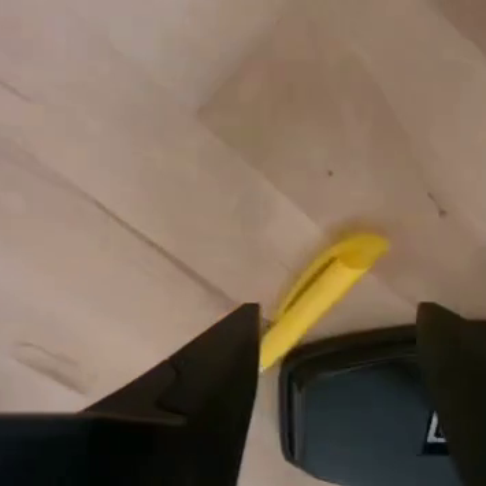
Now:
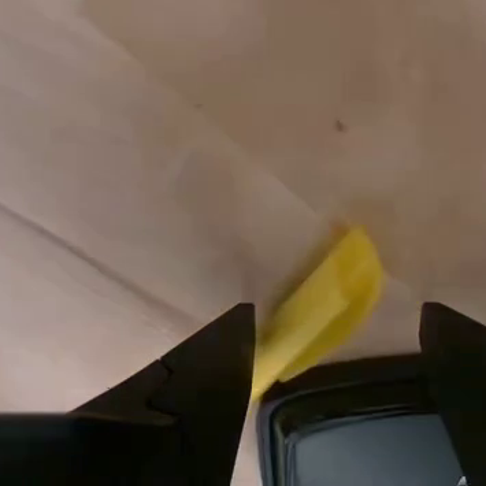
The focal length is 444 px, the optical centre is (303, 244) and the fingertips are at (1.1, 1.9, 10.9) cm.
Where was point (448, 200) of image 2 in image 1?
[396, 216]
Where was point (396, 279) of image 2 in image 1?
[369, 272]
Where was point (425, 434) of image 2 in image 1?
[398, 383]
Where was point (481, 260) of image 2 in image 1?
[422, 256]
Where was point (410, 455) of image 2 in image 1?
[386, 400]
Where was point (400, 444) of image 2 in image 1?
[378, 391]
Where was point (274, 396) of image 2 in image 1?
[291, 358]
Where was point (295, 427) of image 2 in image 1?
[304, 383]
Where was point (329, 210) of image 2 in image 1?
[324, 224]
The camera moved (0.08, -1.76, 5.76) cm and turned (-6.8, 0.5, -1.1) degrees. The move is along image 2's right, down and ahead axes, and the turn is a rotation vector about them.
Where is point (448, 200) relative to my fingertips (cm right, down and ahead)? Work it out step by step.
In image 1: (396, 216)
Lens distortion: small
Without the rotation = (396, 216) rotated by (6.8, -0.5, 1.1) degrees = (394, 164)
Disparity in x = 394 - 448 = -54 px
Pixels from centre = 394 - 303 = 91 px
Depth = (focal length * move right - pixels from centre * move ahead) / disparity = (444 * 0.08 - 91 * 5.76) / (-54) = (35.52 - 524.16) / (-54) = -488.64 / (-54) = 9.0 cm
Right of the camera = (x - centre x) * depth / focal length = (448 - 303) * 9.0 / 444 = 2.9 cm
Down from the camera = (y - centre y) * depth / focal length = (200 - 244) * 9.0 / 444 = -0.9 cm
Offset = (right, down, depth) - fingertips = (2.9, -0.9, 9.0) - (1.1, 1.9, 10.9) = (1.8, -2.8, -1.9) cm
Is that point where the fingertips would close? no
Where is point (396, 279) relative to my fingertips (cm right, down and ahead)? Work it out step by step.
In image 1: (369, 272)
Lens distortion: small
Without the rotation = (369, 272) rotated by (6.8, -0.5, 1.1) degrees = (365, 220)
Disparity in y = 220 - 279 = -59 px
Pixels from centre = 220 - 244 = -24 px
Depth = (focal length * move down - pixels from centre * move ahead) / disparity = (444 * (-1.76) - (-24) * 5.76) / (-59) = (-781.44 - (-138.24)) / (-59) = -643.2 / (-59) = 10.9 cm
Right of the camera = (x - centre x) * depth / focal length = (396 - 303) * 10.9 / 444 = 2.3 cm
Down from the camera = (y - centre y) * depth / focal length = (279 - 244) * 10.9 / 444 = 0.9 cm
Offset = (right, down, depth) - fingertips = (2.3, 0.9, 10.9) - (1.1, 1.9, 10.9) = (1.2, -1.0, 0.0) cm
Is that point where the fingertips would close? yes
